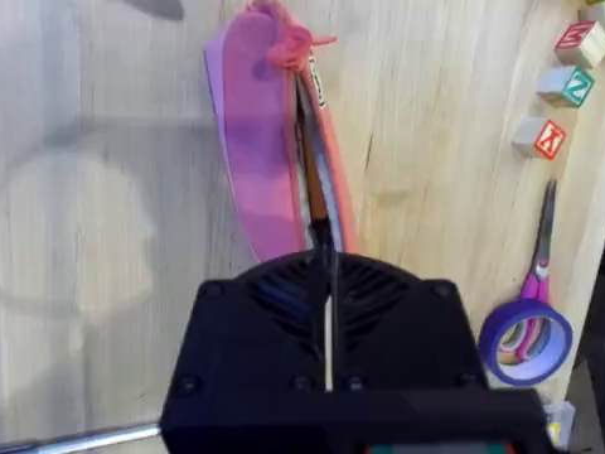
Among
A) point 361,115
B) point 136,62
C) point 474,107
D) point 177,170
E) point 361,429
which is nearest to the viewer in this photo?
point 361,429

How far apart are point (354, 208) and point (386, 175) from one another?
41 millimetres

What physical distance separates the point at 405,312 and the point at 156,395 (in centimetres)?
32.9

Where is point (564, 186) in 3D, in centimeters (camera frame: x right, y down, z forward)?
(28.0, -4.4, 48.0)

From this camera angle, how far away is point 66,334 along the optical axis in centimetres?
37.3

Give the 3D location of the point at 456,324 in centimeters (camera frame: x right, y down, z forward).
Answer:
(4.7, 3.0, 14.0)

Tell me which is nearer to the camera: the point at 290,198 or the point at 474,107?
the point at 290,198

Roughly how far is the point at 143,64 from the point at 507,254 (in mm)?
391

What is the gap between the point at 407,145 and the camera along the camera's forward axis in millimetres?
413

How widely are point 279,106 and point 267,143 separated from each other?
0.025 m

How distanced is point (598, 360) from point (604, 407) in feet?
0.927

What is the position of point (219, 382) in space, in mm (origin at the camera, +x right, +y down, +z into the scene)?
(-22, 41, 123)

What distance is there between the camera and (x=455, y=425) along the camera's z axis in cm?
10.4

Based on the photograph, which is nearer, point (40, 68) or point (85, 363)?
point (40, 68)

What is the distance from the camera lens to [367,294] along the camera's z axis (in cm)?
15.8

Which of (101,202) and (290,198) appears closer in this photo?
(290,198)

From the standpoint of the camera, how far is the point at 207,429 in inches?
4.22

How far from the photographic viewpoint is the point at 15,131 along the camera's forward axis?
32.5 centimetres

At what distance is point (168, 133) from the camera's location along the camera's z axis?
1.158 feet

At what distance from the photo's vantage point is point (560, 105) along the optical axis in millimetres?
436

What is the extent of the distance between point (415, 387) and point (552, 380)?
0.538 m

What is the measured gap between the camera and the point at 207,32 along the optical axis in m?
0.341

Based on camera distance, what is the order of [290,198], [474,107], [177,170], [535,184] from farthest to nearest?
1. [535,184]
2. [474,107]
3. [177,170]
4. [290,198]
